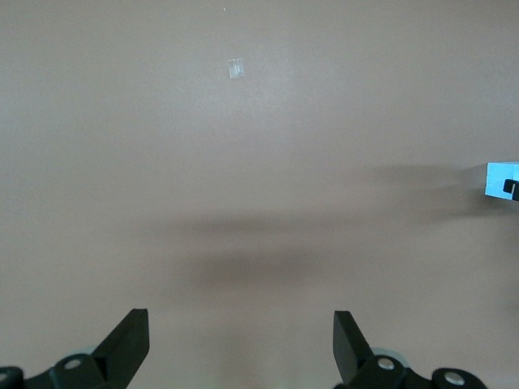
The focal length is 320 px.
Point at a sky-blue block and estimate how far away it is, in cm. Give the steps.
Pixel: (499, 172)
Opposite edges: (500, 198), (504, 162)
Apparent size = √((504 − 500)² + (198 − 162)²) = 36 px
True size ≈ 6.2 cm
Distance = focal length × true size ÷ apparent size = 320 × 6.2 ÷ 36 = 55.1 cm
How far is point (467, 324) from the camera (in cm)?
62.4
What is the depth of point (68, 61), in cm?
51.1
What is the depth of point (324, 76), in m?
0.528
